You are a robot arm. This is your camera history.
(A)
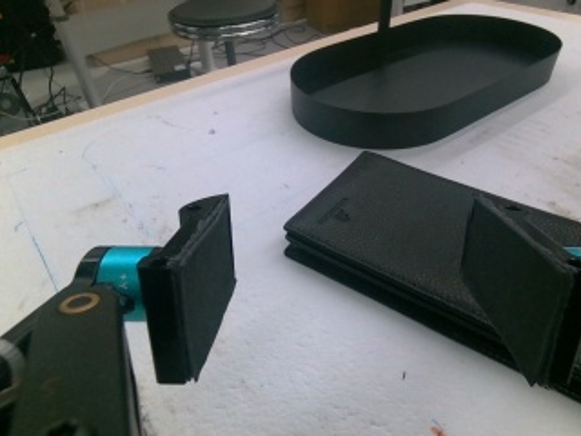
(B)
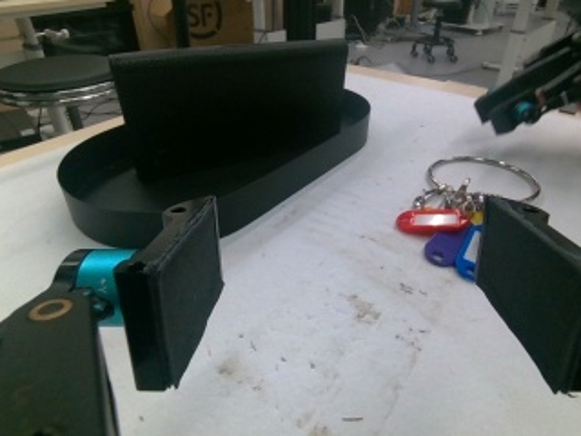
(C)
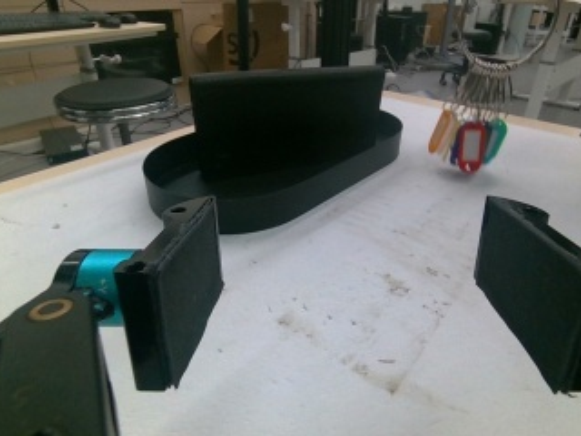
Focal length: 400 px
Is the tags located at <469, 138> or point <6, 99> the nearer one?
The tags located at <469, 138>.
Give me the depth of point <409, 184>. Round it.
37 cm.
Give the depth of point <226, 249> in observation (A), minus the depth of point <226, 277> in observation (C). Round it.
-17 cm.
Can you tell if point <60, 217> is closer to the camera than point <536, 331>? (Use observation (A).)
Nope.
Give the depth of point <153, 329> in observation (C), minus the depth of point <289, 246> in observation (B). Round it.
-18 cm.
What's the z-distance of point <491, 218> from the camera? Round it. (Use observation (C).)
10 cm.
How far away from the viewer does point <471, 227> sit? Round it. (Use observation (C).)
31 cm.
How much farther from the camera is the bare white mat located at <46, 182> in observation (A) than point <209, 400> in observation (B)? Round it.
12 cm.
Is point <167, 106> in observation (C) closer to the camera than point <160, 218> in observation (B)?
Nope.
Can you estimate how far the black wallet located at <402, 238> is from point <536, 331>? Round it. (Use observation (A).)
13 cm.
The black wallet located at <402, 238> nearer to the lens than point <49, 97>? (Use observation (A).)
Yep.
